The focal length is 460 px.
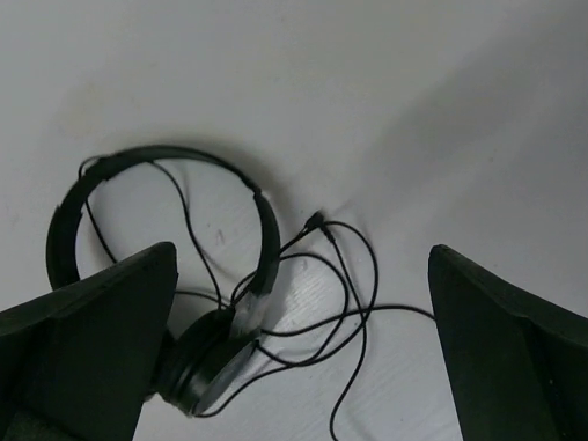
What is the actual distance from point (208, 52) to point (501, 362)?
300 millimetres

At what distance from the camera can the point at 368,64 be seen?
30.0 centimetres

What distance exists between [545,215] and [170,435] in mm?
311

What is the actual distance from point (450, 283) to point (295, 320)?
212mm

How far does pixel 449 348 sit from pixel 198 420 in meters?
0.28

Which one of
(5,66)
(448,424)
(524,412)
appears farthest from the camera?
(5,66)

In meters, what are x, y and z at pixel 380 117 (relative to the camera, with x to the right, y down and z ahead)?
(0.058, -0.069, 0.301)

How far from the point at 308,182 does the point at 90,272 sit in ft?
0.61

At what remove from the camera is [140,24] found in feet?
1.11

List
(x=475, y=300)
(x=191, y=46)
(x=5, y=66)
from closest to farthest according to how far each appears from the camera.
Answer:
(x=475, y=300), (x=191, y=46), (x=5, y=66)

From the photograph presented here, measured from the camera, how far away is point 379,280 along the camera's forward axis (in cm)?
30.8

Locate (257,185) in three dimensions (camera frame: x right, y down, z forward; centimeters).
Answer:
(-2.6, -2.5, 32.4)

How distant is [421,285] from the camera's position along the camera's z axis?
0.30 m

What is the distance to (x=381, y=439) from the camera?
31.5 cm

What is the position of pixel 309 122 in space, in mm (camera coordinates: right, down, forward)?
(11, -68, 313)

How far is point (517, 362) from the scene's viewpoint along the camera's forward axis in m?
0.08

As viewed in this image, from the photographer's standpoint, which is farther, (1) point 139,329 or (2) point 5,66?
(2) point 5,66

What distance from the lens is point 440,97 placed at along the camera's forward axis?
0.29m

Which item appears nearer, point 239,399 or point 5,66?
point 239,399

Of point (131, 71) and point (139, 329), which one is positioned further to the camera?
point (131, 71)

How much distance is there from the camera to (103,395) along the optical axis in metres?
0.10

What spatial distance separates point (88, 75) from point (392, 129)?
0.24 m

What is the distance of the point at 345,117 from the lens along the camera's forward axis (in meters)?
0.31
